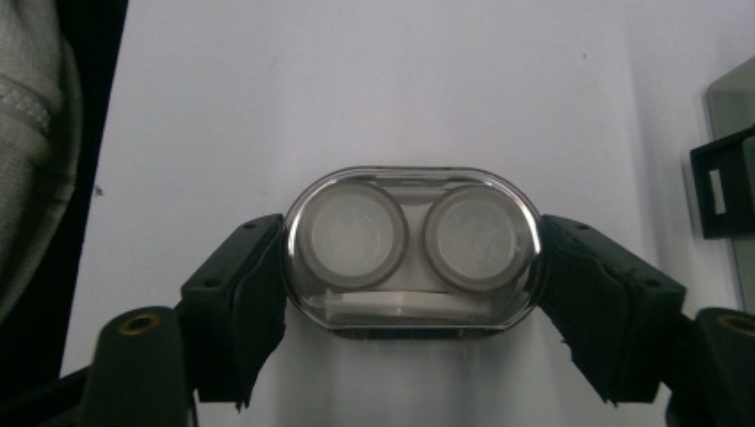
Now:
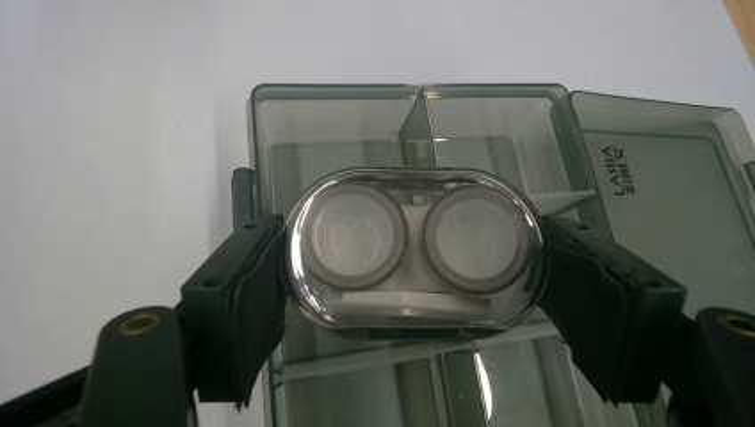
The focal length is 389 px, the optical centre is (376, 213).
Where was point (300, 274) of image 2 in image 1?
moved
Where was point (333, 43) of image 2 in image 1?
out of view
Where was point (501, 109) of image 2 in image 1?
out of view
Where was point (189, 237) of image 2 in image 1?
[612, 211]
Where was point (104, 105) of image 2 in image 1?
[491, 27]
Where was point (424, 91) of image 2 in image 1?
out of view
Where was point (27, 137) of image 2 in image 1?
[411, 63]
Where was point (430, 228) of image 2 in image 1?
moved
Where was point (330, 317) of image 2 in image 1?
moved
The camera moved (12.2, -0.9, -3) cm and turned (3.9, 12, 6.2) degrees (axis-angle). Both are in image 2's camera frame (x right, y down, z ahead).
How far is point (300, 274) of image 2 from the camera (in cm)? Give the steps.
Same point in image 1: it moved, so can't triangulate
Depth ≈ 7.8 cm
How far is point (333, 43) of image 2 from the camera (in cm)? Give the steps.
Same point in image 1: out of view, so can't triangulate
Depth ≈ 19.8 cm
